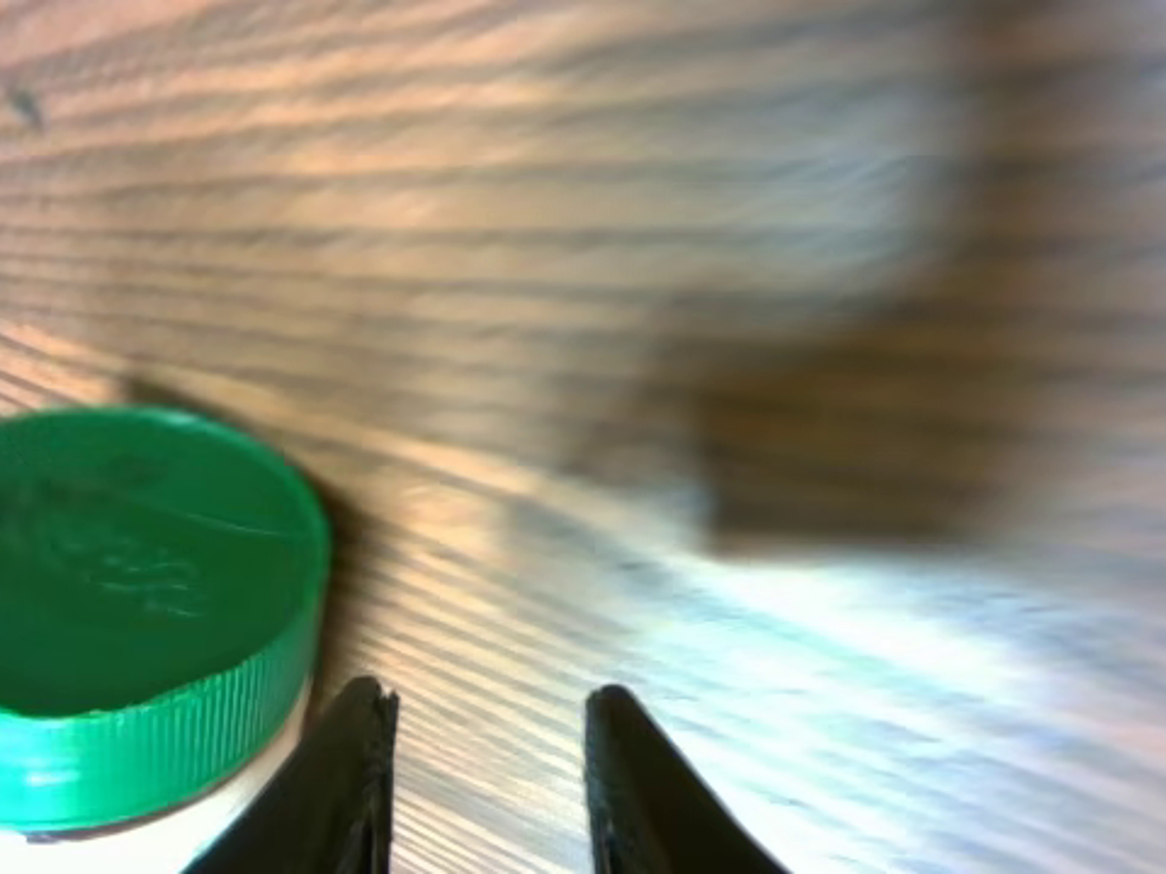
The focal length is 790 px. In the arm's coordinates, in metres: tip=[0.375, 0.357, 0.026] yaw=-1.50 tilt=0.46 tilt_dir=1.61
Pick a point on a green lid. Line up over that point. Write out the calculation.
Green lid: at (71, 571)
Going straight down, the gripper lands at: (600, 590)
Error right in the picture ~ -0.062 m
Error up in the picture ~ 0.009 m
Picture right, in the arm's axes = (cos(yaw), sin(yaw)) = (cos(-1.50), sin(-1.50)) = (0.071, -0.997)
Picture up, in the arm's axes = (-sin(yaw), cos(yaw)) = (0.997, 0.071)
Move = error right * picture right + error up * picture up = -0.062 * (0.071, -0.997) + 0.009 * (0.997, 0.071) = (0.005, 0.062) m
New position = tip + move = (0.375, 0.357) + (0.005, 0.062) = (0.380, 0.419) m
Length of the move = sqrt(0.005**2 + 0.062**2) = 0.062 m
Already lined up (within 0.02 m)? 0.062 >= 0.02, so no
